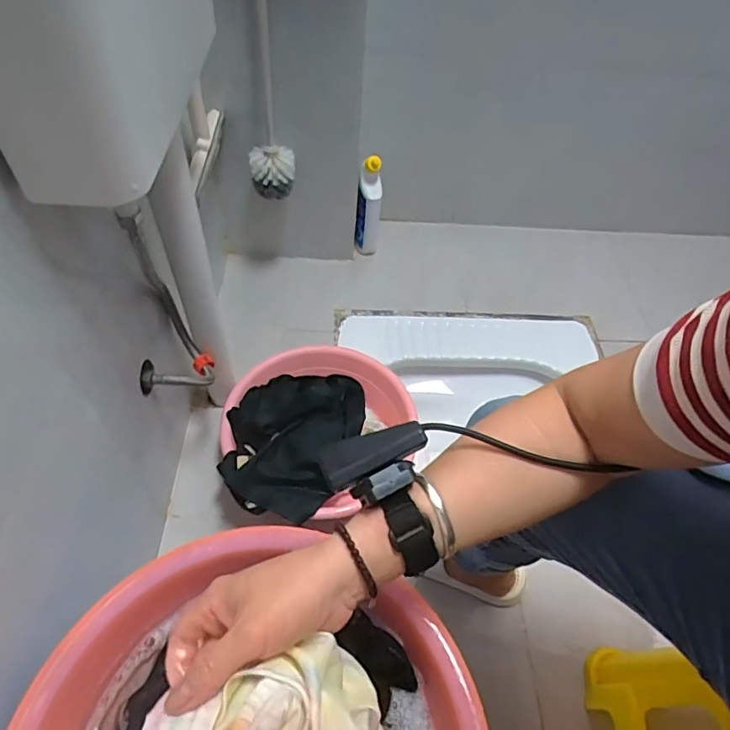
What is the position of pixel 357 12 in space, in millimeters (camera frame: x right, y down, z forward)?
(-12, -542, 797)

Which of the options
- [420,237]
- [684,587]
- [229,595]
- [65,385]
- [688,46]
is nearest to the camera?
[229,595]

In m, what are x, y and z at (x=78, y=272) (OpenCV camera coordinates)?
(-0.306, -0.098, 0.554)

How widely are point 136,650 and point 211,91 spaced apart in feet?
2.69

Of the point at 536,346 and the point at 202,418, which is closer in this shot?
the point at 202,418

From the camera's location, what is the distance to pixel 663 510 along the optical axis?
388mm

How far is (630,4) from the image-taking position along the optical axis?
1.894ft

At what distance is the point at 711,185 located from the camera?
120.4 cm

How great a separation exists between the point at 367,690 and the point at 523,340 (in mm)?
816

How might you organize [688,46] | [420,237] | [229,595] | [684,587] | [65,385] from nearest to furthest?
[229,595], [684,587], [65,385], [688,46], [420,237]

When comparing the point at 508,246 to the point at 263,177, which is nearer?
the point at 263,177

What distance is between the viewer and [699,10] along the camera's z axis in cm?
69.8

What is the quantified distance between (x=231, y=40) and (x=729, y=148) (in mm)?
1044

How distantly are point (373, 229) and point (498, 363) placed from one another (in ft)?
1.32

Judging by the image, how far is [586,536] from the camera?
16.05 inches

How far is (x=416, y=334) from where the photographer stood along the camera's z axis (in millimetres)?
1058

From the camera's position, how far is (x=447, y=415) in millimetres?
1119

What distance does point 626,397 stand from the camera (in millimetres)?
311

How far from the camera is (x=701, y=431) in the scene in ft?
0.89

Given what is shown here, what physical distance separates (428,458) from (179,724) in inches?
25.73

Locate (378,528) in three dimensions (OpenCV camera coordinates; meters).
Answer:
(0.008, 0.102, 0.323)

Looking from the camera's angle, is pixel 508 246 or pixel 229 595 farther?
pixel 508 246

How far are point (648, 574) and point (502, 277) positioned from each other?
3.343 feet
